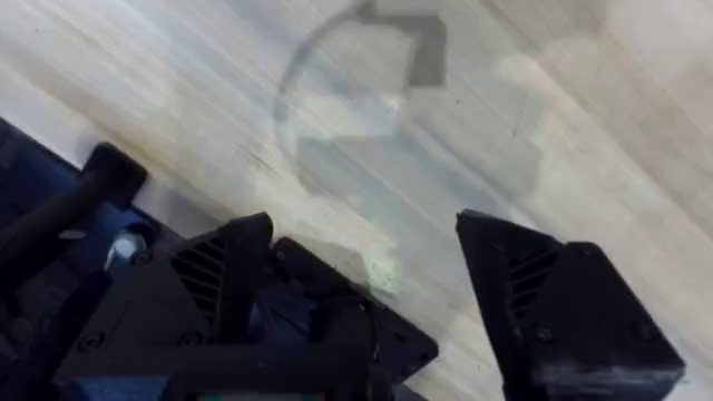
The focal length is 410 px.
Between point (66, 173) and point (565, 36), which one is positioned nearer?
point (565, 36)

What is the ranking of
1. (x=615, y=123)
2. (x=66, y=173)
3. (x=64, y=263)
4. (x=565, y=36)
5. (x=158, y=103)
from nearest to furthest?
1. (x=565, y=36)
2. (x=615, y=123)
3. (x=158, y=103)
4. (x=66, y=173)
5. (x=64, y=263)

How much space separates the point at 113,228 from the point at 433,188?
293mm

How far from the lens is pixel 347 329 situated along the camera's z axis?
0.359 m

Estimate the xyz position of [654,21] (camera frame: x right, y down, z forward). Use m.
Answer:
(0.197, -0.116, 0.273)

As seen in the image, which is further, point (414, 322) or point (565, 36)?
point (414, 322)

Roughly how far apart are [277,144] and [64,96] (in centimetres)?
17.6

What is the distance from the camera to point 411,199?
0.347 meters

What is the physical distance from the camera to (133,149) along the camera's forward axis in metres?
0.345

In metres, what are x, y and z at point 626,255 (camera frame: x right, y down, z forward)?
(0.231, 0.053, 0.354)

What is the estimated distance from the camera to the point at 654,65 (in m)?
0.285

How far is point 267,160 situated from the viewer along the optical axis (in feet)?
1.119

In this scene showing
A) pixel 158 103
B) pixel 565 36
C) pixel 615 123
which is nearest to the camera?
pixel 565 36

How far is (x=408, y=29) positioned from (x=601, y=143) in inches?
6.75

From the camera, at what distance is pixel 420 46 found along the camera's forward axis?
0.957 ft

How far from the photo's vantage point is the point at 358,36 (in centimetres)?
29.2

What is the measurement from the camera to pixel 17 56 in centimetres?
31.6

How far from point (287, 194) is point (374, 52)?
0.139m

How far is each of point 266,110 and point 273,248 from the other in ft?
0.411

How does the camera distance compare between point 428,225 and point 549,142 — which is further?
point 428,225

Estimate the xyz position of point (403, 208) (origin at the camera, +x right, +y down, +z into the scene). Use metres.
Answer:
(0.037, 0.012, 0.351)

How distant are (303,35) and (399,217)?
6.56 inches

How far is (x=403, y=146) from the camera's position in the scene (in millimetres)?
326
